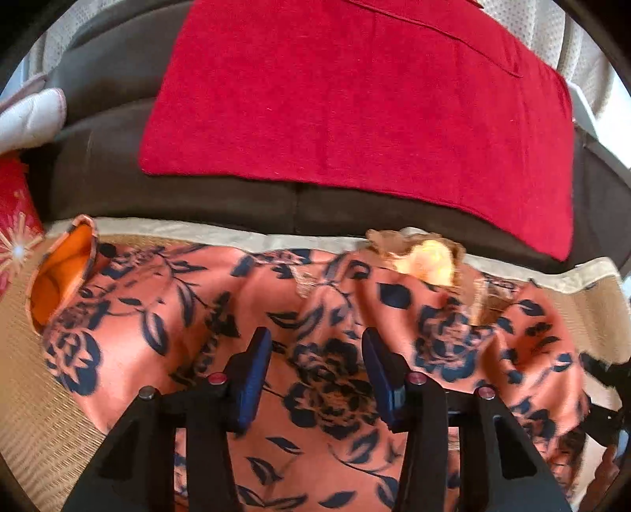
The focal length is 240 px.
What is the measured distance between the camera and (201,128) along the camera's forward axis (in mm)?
229

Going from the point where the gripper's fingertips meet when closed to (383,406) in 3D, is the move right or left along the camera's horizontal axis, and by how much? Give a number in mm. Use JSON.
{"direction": "right", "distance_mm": 24}

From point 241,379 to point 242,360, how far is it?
0.44 inches

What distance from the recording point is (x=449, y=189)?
0.914ft

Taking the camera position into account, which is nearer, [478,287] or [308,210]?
[478,287]

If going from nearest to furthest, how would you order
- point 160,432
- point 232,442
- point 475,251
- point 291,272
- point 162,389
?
1. point 160,432
2. point 162,389
3. point 232,442
4. point 291,272
5. point 475,251

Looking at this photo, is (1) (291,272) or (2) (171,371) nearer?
(2) (171,371)

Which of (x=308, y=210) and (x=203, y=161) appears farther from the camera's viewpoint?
(x=308, y=210)

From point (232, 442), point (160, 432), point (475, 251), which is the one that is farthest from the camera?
point (475, 251)

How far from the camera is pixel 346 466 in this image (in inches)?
4.72

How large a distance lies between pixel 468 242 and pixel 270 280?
293 millimetres

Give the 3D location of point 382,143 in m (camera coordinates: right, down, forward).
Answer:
(0.083, -0.155, 0.260)

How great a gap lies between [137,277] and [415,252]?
25.3 centimetres

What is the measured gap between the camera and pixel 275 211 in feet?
0.96

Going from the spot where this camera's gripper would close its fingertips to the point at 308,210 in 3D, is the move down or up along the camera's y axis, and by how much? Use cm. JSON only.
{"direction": "up", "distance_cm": 11.0}

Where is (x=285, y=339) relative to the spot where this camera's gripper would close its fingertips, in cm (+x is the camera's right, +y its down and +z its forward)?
(-2.2, 1.7, 4.6)

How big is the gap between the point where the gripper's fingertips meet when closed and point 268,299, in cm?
7.4

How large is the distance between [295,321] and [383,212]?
7.47 inches

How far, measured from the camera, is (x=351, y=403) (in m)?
0.15

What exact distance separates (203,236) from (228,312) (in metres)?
0.13

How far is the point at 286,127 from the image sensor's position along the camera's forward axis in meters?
0.25

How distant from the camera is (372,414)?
144mm

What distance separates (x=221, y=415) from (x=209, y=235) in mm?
240

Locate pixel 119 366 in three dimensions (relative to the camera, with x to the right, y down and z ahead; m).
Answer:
(-0.094, 0.046, 0.081)

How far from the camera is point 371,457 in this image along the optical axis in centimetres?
12.3

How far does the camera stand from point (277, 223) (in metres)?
0.30

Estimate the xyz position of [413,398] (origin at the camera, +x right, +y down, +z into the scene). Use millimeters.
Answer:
(33, 43, 69)
